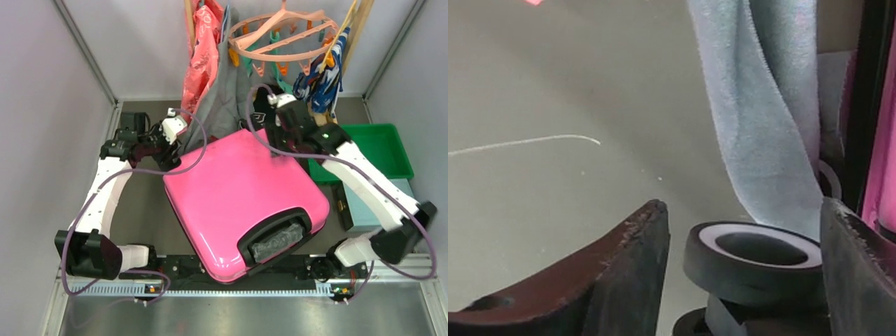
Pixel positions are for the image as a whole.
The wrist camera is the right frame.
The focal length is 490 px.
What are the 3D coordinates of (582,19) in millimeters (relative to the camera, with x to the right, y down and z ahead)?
(-69, -115, 387)

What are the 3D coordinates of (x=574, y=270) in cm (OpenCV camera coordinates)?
(-1.8, 1.9, 9.8)

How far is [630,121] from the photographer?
0.379 meters

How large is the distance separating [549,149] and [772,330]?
29.9 cm

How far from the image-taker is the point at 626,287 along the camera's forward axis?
4.14 inches

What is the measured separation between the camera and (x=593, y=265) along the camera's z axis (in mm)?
99

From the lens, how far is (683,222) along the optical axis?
1.211 ft

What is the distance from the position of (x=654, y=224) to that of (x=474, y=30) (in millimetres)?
351

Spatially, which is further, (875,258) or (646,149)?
(646,149)

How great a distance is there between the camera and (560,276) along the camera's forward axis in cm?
9.4

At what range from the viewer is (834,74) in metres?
0.320

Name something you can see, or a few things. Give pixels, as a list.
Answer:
- black wheel (754, 265)

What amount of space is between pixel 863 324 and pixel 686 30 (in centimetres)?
29.7

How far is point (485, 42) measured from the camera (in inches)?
16.55

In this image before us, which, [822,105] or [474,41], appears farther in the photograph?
[474,41]

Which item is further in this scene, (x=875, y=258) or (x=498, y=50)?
(x=498, y=50)

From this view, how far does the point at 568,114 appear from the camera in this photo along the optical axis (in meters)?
0.397

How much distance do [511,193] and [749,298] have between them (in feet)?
1.029
